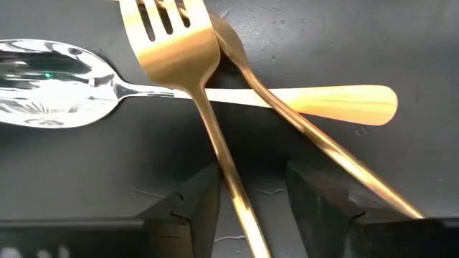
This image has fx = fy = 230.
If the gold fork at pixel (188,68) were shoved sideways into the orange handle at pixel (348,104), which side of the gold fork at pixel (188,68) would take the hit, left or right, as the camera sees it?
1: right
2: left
1
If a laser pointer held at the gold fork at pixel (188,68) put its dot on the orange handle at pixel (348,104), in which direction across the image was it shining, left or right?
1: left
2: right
2
